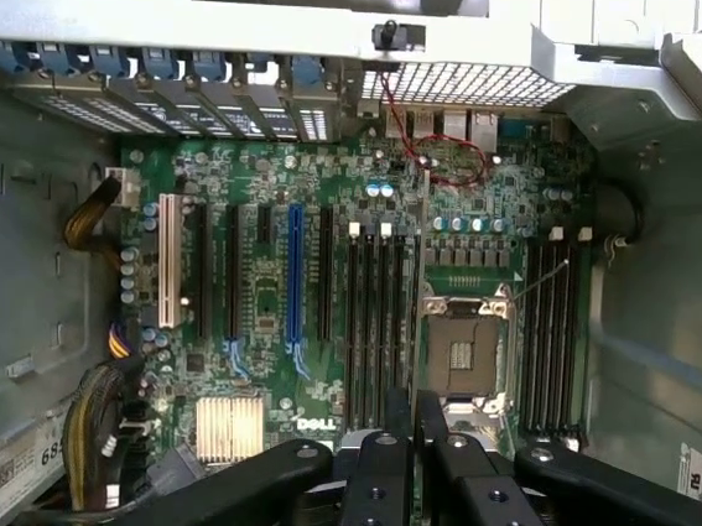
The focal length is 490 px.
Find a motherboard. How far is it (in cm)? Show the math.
Position in the image: (303, 277)
Endpoints: (121, 304), (587, 282)
Size in pixels = sqrt((587 - 121)**2 + (304 - 282)**2) = 467 px
Real size ~ 32.4 cm
Depth = focal length * real size / size in pixels = 490 * 32.4 / 467 = 34.0 cm
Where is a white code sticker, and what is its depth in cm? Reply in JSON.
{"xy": [31, 457], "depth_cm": 24.9}
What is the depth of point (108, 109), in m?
0.248
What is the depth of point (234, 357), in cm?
32.5
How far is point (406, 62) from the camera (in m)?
0.182
